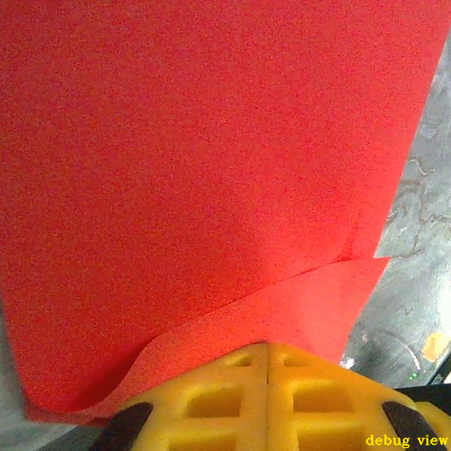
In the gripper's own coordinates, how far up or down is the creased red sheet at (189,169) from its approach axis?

Up: 55 mm.

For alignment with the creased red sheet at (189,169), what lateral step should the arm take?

Left: 12 mm.

